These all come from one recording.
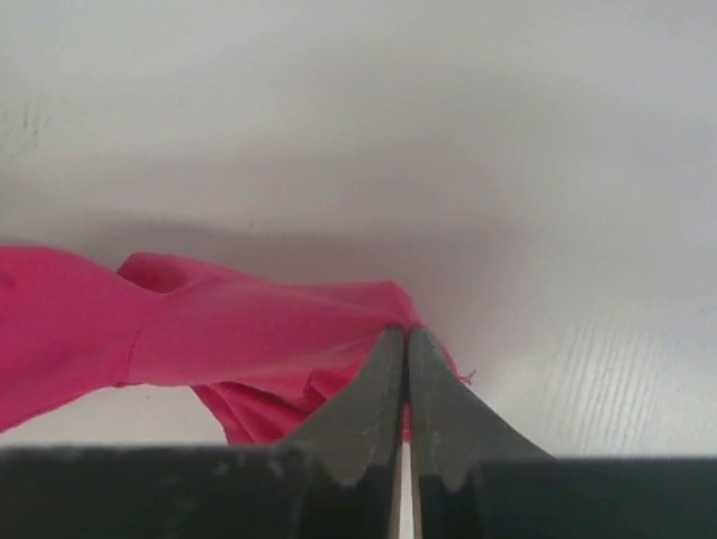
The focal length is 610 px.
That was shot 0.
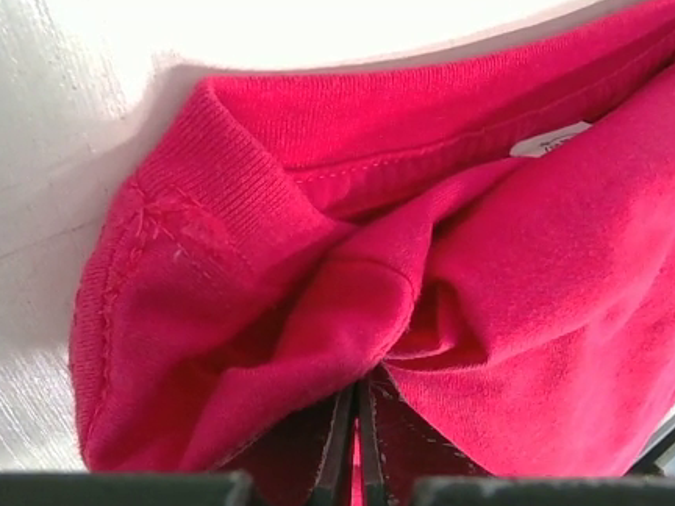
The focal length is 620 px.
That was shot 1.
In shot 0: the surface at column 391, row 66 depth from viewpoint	40.5 centimeters
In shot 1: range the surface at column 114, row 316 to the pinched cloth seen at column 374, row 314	4.4 centimeters
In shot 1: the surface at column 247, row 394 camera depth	9.8 centimeters
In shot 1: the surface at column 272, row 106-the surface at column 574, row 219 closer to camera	The surface at column 272, row 106
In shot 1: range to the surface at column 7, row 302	10.1 centimeters
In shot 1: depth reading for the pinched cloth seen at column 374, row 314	11.0 centimeters
